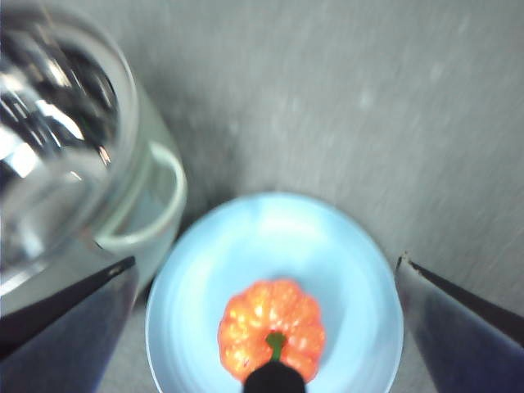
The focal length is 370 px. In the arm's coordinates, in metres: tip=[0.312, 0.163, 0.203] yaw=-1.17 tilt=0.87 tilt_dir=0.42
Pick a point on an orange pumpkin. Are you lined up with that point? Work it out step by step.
Orange pumpkin: at (272, 331)
Where the gripper would land, going straight down: (269, 327)
Offset right in the picture ≈ 0.001 m
Offset up in the picture ≈ -0.003 m
Picture right, in the arm's axes = (cos(yaw), sin(yaw)) = (cos(-1.17), sin(-1.17)) = (0.390, -0.921)
Picture up, in the arm's axes = (-sin(yaw), cos(yaw)) = (0.921, 0.390)
Move = offset right × picture right + offset up × picture up = 0.001 × (0.390, -0.921) + (-0.003) × (0.921, 0.390) = (-0.002, -0.002) m
Goal = tip + move = (0.312, 0.163) + (-0.002, -0.002) = (0.310, 0.161) m
Distance to move = √((-0.002)² + (-0.002)²) = 0.003 m
Lined up (within 0.02 m)? 0.003 < 0.02, so yes
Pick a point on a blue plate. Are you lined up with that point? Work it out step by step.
Blue plate: at (197, 312)
Where the gripper would land, going straight down: (269, 327)
Offset right in the picture ≈ -0.062 m
Offset up in the picture ≈ 0.021 m
Picture right, in the arm's axes = (cos(yaw), sin(yaw)) = (cos(-1.17), sin(-1.17)) = (0.390, -0.921)
Picture up, in the arm's axes = (-sin(yaw), cos(yaw)) = (0.921, 0.390)
Move = offset right × picture right + offset up × picture up = -0.062 × (0.390, -0.921) + 0.021 × (0.921, 0.390) = (-0.005, 0.065) m
Goal = tip + move = (0.312, 0.163) + (-0.005, 0.065) = (0.307, 0.228) m
Distance to move = √((-0.005)² + 0.065²) = 0.065 m
Lined up (within 0.02 m)? 0.065 ≥ 0.02, so no
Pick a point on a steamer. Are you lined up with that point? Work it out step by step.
Steamer: at (139, 205)
Where the gripper would land, going straight down: (269, 327)
Offset right in the picture ≈ -0.085 m
Offset up in the picture ≈ 0.066 m
Picture right, in the arm's axes = (cos(yaw), sin(yaw)) = (cos(-1.17), sin(-1.17)) = (0.390, -0.921)
Picture up, in the arm's axes = (-sin(yaw), cos(yaw)) = (0.921, 0.390)
Move = offset right × picture right + offset up × picture up = -0.085 × (0.390, -0.921) + 0.066 × (0.921, 0.390) = (0.028, 0.104) m
Goal = tip + move = (0.312, 0.163) + (0.028, 0.104) = (0.340, 0.267) m
Distance to move = √(0.028² + 0.104²) = 0.108 m
Lined up (within 0.02 m)? 0.108 ≥ 0.02, so no
